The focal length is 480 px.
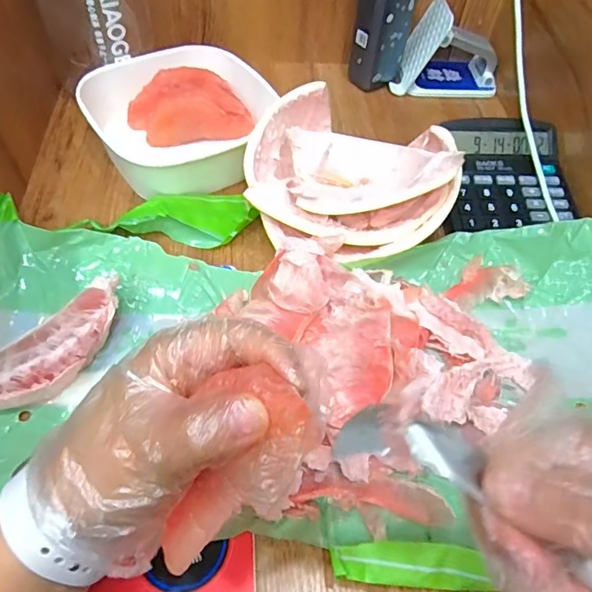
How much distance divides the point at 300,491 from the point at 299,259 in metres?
0.16

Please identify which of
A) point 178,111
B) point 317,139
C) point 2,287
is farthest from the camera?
point 178,111

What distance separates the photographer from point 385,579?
0.25 metres

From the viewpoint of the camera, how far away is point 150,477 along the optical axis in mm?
166

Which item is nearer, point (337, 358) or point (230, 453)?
point (230, 453)

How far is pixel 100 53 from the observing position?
1.560 feet

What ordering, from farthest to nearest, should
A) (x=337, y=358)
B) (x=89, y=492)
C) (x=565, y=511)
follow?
1. (x=337, y=358)
2. (x=89, y=492)
3. (x=565, y=511)

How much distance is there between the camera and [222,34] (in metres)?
0.57

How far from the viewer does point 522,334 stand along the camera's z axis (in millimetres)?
375

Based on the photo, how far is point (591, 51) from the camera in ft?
1.41

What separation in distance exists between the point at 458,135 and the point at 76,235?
360 millimetres

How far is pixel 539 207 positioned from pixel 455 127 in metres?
0.11

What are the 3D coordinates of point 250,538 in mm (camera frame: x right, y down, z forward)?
(-27, 140, 276)

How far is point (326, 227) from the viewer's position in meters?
0.38

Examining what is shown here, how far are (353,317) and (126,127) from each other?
0.34 m

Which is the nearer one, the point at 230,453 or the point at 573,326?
the point at 230,453

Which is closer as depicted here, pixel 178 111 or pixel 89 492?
pixel 89 492

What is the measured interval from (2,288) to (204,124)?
0.784 feet

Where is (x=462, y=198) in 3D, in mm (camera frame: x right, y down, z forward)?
(151, -89, 442)

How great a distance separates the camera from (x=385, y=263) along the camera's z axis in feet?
1.24

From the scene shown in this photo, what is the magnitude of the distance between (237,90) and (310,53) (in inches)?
5.73

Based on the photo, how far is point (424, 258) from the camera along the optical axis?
387 millimetres

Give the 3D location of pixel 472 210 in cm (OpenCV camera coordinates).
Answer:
(15.8, -7.6, 43.5)
